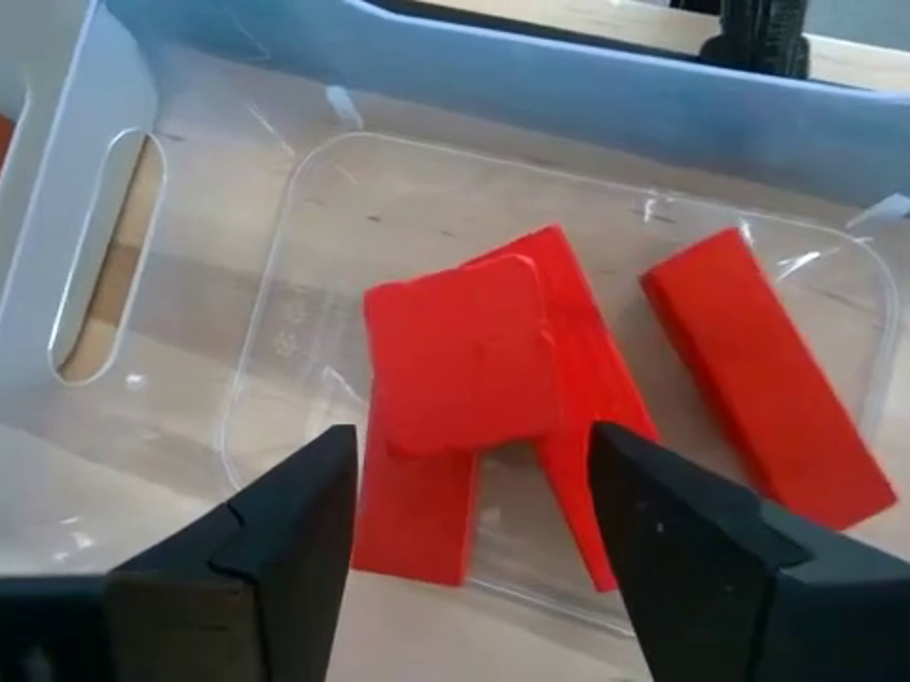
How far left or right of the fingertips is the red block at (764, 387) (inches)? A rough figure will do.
3 inches to the right
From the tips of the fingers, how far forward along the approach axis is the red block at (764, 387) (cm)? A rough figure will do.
about 4 centimeters
